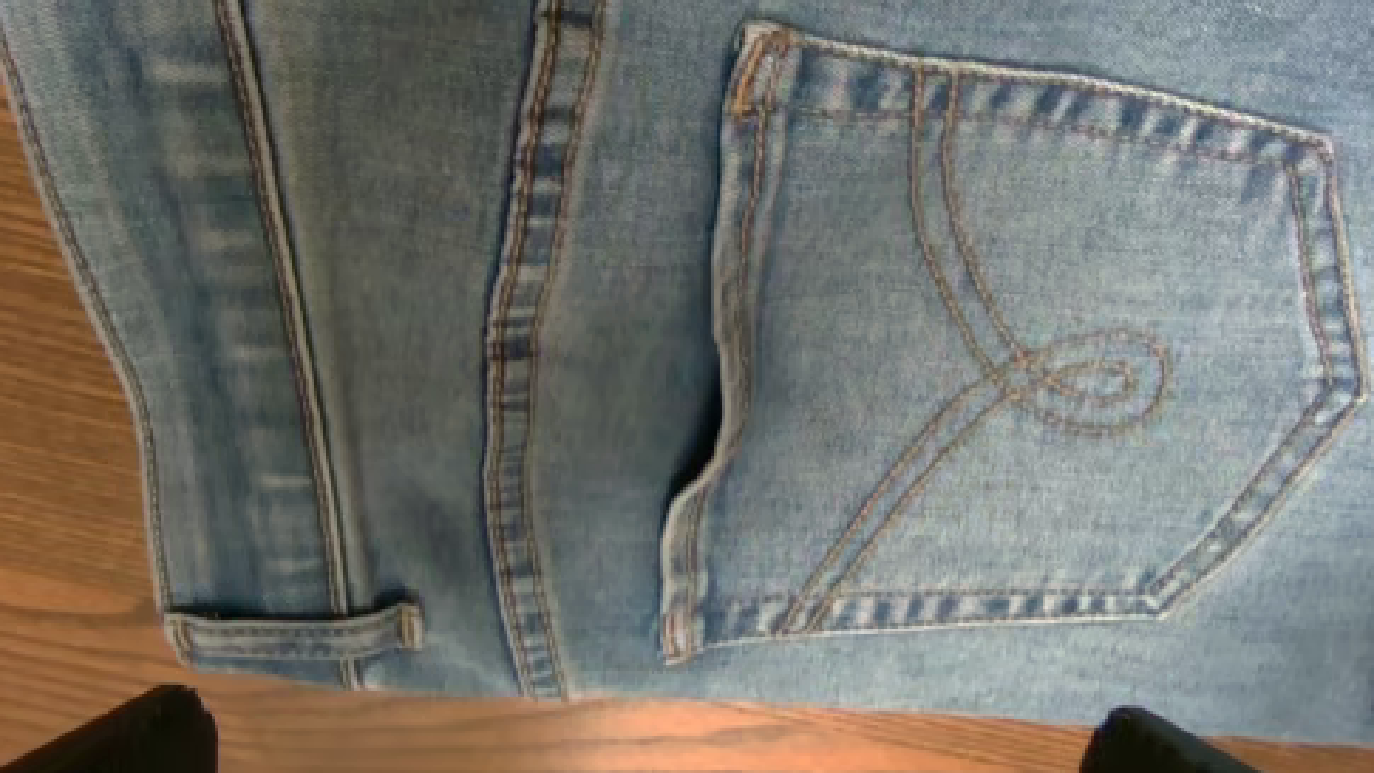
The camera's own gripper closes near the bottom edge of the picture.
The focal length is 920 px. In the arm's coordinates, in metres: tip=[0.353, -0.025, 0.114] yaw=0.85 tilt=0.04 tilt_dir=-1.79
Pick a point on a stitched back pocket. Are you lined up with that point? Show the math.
Stitched back pocket: at (1024, 389)
Going straight down, the gripper lands at: (672, 322)
Error right in the image ≈ 0.080 m
Error up in the image ≈ -0.015 m
Image right, in the arm's axes = (cos(yaw), sin(yaw)) = (cos(0.85), sin(0.85)) = (0.660, 0.751)
Image up, in the arm's axes = (-sin(yaw), cos(yaw)) = (-0.751, 0.660)
Move = error right × image right + error up × image up = 0.080 × (0.660, 0.751) + (-0.015) × (-0.751, 0.660) = (0.064, 0.050) m
New position = tip + move = (0.353, -0.025) + (0.064, 0.050) = (0.417, 0.025) m
Length of the move = √(0.064² + 0.050²) = 0.081 m
Lined up (within 0.02 m)? 0.081 ≥ 0.02, so no
